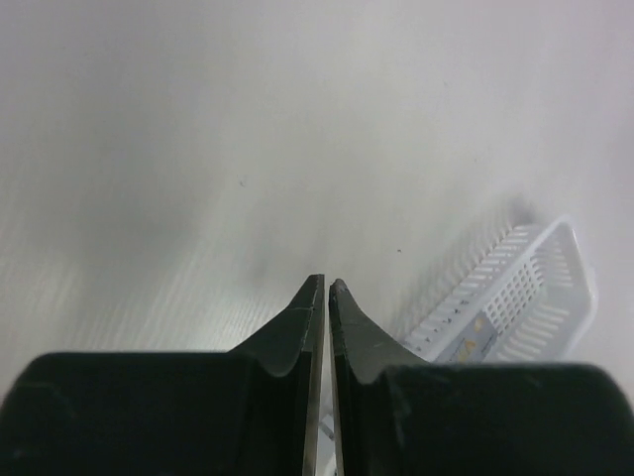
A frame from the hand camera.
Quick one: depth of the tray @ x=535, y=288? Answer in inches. 13.6 in.
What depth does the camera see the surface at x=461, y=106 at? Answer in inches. 11.2 in.
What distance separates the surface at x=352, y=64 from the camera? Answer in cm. 23.7 cm.
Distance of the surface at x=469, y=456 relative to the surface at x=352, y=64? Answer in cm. 24.2 cm.
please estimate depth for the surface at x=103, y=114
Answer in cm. 17.5 cm.
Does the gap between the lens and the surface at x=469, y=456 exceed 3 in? No.
